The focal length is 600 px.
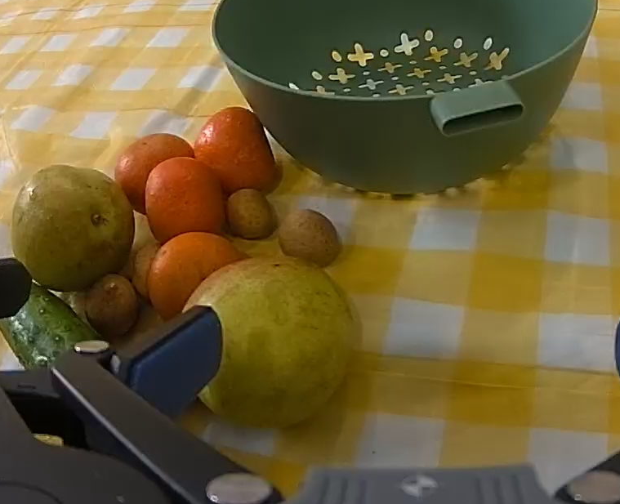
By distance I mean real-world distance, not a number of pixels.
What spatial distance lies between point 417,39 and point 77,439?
355 millimetres

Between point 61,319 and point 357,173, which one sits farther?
point 357,173

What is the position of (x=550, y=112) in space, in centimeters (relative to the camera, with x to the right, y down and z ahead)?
(11.0, -6.3, 26.0)

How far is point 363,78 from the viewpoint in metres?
0.375

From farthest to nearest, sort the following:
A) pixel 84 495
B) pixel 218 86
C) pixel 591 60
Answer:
pixel 218 86, pixel 591 60, pixel 84 495

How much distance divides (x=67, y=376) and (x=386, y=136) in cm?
18.1

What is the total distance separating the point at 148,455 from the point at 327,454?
0.549 feet

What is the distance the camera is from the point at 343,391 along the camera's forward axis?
0.793 ft

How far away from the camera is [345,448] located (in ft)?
0.742

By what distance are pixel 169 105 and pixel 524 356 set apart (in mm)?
278

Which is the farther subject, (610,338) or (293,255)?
(293,255)

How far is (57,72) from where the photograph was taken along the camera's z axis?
46.6cm

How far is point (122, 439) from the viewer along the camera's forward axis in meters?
0.073

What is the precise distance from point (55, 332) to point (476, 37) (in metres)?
0.300

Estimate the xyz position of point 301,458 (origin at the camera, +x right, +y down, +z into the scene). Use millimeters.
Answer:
(-5, 79, 227)

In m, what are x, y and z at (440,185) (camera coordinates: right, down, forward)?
(0.060, -0.031, 0.279)

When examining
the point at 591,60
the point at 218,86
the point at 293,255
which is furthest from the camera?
the point at 218,86

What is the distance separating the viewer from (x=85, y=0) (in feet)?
1.840

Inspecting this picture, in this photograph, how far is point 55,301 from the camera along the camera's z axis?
10.46 inches

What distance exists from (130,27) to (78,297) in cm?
30.1

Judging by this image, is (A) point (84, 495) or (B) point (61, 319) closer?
(A) point (84, 495)

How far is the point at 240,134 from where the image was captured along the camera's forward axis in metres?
0.299

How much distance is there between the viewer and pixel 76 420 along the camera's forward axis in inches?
3.51
